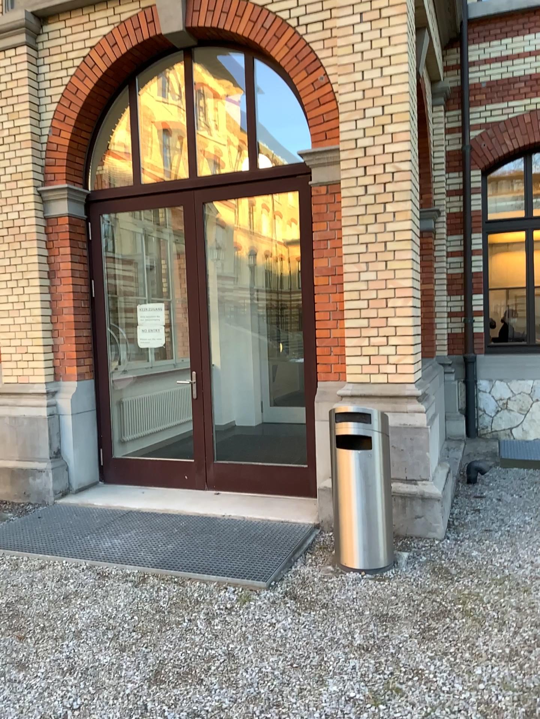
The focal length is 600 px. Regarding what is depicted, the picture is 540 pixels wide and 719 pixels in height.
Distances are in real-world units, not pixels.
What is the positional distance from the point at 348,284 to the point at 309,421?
1162mm

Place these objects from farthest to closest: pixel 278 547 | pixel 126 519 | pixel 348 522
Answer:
pixel 126 519, pixel 278 547, pixel 348 522

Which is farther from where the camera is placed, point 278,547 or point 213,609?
point 278,547

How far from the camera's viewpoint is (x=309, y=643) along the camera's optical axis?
2928 millimetres

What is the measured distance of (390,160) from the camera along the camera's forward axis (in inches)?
174

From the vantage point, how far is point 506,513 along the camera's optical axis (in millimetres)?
4625

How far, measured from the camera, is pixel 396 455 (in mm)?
4324

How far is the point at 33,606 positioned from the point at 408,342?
2.98 m

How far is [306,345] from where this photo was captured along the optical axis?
4.86 meters

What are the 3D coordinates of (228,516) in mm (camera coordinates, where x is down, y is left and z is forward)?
(1329, 330, 4793)

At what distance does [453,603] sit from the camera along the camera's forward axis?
3275mm

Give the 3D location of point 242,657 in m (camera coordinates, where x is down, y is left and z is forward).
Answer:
(1.45, 0.13, 2.82)

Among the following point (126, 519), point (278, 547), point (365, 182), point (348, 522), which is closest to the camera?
point (348, 522)

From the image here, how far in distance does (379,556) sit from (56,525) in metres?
2.53

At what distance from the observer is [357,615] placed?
3.19 metres

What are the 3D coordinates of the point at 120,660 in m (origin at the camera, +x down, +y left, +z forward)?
(1.46, 0.70, 2.82)

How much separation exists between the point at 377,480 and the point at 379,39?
3167 millimetres

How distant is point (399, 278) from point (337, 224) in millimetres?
651

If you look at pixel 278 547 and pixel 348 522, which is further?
pixel 278 547

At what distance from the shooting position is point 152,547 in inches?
163

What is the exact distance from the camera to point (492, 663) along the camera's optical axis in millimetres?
2725

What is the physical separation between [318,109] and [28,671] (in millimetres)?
4168
